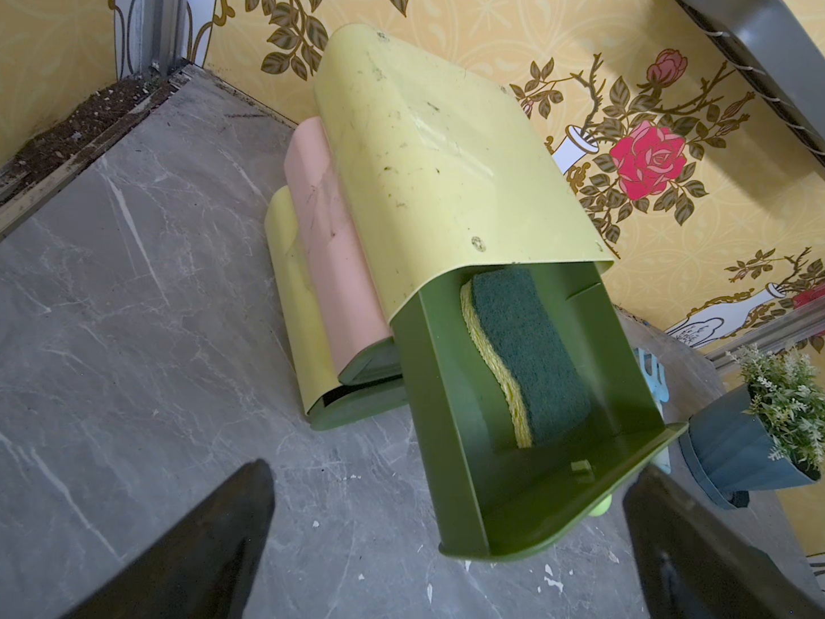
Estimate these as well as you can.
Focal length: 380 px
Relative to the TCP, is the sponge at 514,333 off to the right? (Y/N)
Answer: Y.
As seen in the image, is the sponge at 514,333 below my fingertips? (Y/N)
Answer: N.
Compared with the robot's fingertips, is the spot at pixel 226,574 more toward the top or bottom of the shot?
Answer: Bottom.
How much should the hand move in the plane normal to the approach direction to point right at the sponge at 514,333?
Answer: 1.9 inches right, 2.6 inches down.
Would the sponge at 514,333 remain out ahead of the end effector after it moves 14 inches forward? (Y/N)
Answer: N.
